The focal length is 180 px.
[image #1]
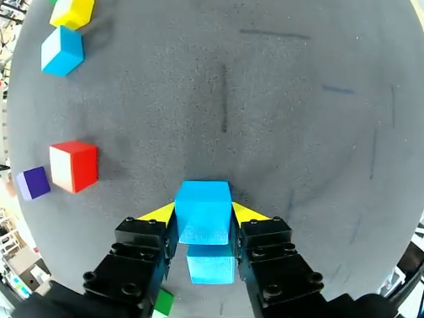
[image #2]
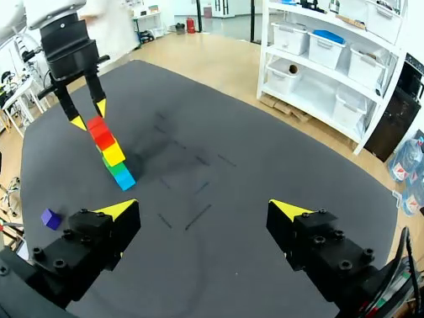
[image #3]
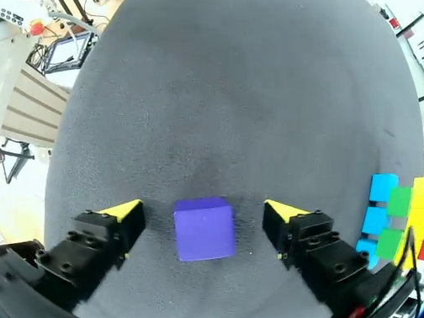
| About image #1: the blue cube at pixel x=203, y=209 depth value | 9.0 centimeters. |
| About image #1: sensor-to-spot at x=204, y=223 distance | 9.1 centimeters. |
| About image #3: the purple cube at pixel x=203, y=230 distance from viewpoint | 8.3 centimeters. |
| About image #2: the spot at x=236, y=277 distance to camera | 21.6 centimeters. |
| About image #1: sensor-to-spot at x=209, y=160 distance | 11.3 centimeters. |
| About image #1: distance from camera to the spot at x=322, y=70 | 9.3 centimeters. |
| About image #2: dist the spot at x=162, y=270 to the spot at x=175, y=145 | 25.4 centimeters. |
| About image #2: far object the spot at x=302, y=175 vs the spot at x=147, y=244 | The spot at x=302, y=175. |
